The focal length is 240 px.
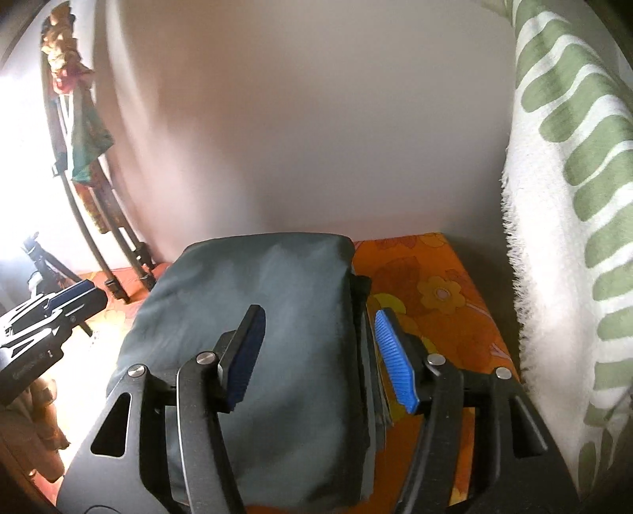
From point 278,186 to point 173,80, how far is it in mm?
201

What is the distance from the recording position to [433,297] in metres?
0.27

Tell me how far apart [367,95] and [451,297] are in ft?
0.85

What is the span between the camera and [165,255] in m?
0.37

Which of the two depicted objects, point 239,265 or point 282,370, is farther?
point 239,265

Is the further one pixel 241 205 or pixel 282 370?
pixel 241 205

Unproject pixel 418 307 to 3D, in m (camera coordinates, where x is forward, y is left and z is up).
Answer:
(0.266, -0.120, -0.065)

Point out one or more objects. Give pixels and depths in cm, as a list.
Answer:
- sheet (435, 293): 27.7 cm
- pants (300, 342): 14.4 cm

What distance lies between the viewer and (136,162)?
0.26 meters

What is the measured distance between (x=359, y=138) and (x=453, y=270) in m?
0.21

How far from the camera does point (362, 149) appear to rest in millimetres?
272

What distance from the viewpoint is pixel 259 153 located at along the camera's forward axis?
0.891ft

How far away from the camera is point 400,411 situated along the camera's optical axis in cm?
17.8

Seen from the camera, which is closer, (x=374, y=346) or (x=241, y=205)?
(x=374, y=346)

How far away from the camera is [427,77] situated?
0.681ft

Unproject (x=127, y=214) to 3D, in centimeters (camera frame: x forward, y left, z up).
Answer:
(30.2, 30.6, 6.0)

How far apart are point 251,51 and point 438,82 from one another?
0.22 m

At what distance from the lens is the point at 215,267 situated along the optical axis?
248mm
